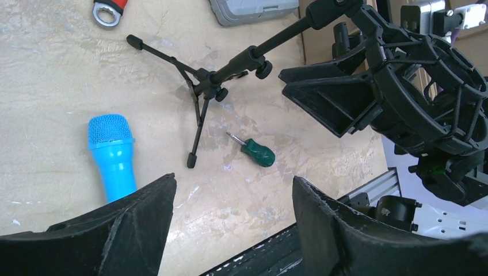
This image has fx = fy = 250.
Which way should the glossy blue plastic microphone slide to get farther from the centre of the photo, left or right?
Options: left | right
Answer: left
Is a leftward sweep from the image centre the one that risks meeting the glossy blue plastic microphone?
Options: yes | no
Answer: yes
